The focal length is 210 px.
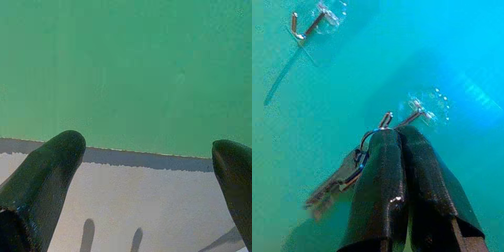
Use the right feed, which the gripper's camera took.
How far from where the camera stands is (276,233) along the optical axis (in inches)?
5.33

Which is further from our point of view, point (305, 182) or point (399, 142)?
point (305, 182)

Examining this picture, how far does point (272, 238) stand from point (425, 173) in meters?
0.122

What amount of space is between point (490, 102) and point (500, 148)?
0.025m

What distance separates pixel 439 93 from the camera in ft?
0.388

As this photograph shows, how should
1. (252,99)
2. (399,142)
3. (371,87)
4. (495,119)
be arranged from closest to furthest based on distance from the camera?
(399,142) < (495,119) < (371,87) < (252,99)

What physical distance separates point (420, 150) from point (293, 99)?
10.8cm

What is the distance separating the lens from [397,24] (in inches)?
5.08

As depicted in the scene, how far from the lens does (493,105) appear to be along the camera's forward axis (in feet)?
0.358

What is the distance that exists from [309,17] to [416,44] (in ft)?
0.271

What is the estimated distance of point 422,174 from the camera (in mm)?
65

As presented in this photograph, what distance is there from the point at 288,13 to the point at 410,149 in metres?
0.146

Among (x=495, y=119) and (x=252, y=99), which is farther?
(x=252, y=99)

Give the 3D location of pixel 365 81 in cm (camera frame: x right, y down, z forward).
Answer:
(-0.8, -2.7, 13.2)

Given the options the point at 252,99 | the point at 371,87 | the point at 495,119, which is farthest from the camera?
the point at 252,99

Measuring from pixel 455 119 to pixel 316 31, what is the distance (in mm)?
112

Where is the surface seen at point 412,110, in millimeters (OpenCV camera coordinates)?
(20, -9, 122)

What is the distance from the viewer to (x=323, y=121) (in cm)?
13.8

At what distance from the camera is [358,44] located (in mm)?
137

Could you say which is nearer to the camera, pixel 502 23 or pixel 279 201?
pixel 502 23

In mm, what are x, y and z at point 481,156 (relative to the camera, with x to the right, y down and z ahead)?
(53, 16, 108)

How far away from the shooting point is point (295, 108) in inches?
5.78

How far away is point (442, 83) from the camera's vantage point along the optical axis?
118 millimetres
